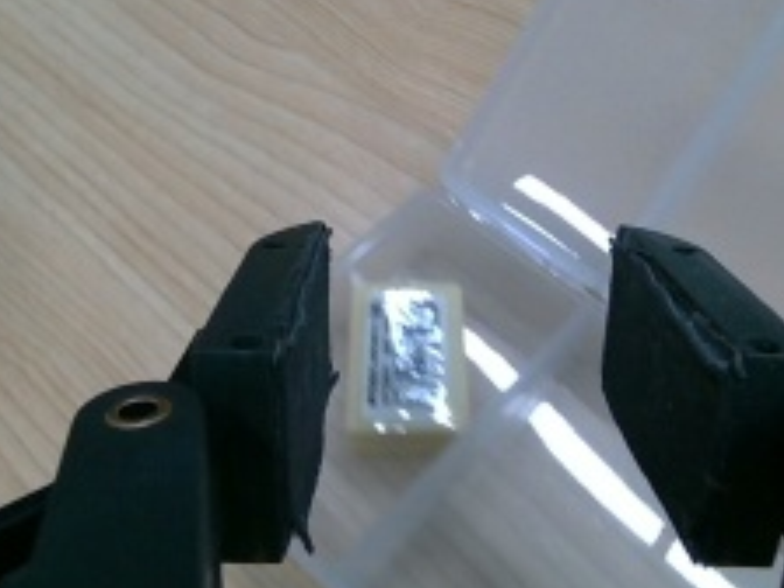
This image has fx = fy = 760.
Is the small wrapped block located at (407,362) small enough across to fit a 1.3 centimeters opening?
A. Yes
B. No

B. No

